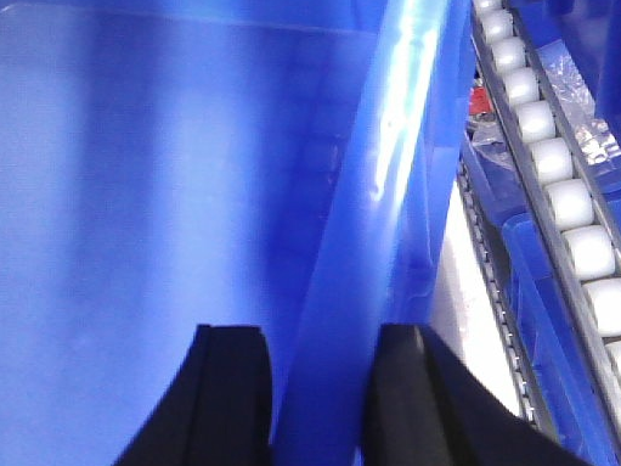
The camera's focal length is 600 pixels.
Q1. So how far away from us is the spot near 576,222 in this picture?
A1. 14.7in.

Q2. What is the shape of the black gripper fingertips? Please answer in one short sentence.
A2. They are blocky, with flat ends and sides that slant outward.

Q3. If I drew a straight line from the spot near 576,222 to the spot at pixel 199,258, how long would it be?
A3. 9.2in.

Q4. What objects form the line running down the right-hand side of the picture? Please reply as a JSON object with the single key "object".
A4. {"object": "white rollers"}

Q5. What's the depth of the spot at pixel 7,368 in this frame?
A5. 11.8in.

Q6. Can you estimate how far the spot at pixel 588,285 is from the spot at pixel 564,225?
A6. 1.5in.

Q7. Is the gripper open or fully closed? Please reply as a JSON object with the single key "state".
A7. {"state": "open"}

